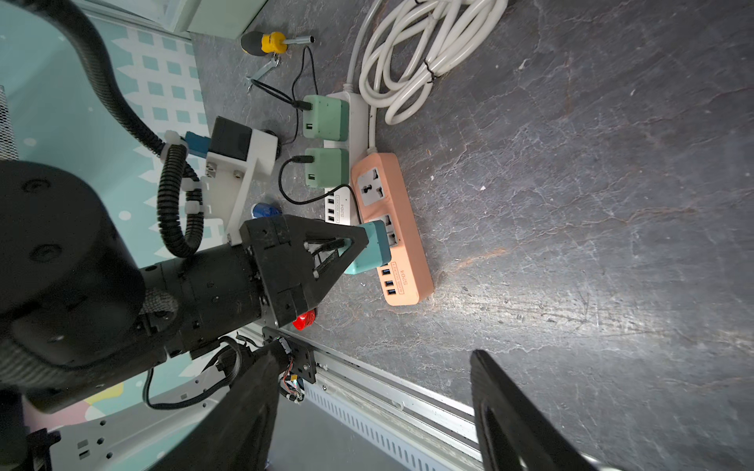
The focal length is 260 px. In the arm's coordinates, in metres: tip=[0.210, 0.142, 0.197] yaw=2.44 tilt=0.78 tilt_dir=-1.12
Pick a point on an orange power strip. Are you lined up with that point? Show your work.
Orange power strip: at (378, 183)
Spot straight below the gripper: (516, 261)
Gap right in the image ≈ -0.136 m
Gap up in the image ≈ 0.060 m
Image right, in the arm's axes = (cos(yaw), sin(yaw)) = (cos(2.44), sin(2.44)) = (-0.764, 0.645)
Image up, in the arm's axes = (-sin(yaw), cos(yaw)) = (-0.645, -0.764)
Move = gap right · image right + gap up · image up = -0.136 · (-0.764, 0.645) + 0.060 · (-0.645, -0.764) = (0.065, -0.134) m
Goal = tip + move = (0.210, 0.142) + (0.065, -0.134) = (0.275, 0.008) m
Distance to move = √(0.065² + (-0.134)²) = 0.149 m
Lined up (within 0.02 m)? 0.149 ≥ 0.02, so no
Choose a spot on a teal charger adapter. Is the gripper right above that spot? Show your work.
Teal charger adapter: at (326, 120)
Spot straight below the gripper: (516, 261)
Gap right in the image ≈ -0.178 m
Gap up in the image ≈ 0.122 m
Image right, in the arm's axes = (cos(yaw), sin(yaw)) = (cos(2.44), sin(2.44)) = (-0.764, 0.645)
Image up, in the arm's axes = (-sin(yaw), cos(yaw)) = (-0.645, -0.764)
Move = gap right · image right + gap up · image up = -0.178 · (-0.764, 0.645) + 0.122 · (-0.645, -0.764) = (0.057, -0.208) m
Goal = tip + move = (0.210, 0.142) + (0.057, -0.208) = (0.267, -0.066) m
Distance to move = √(0.057² + (-0.208)²) = 0.216 m
Lined up (within 0.02 m)? 0.216 ≥ 0.02, so no
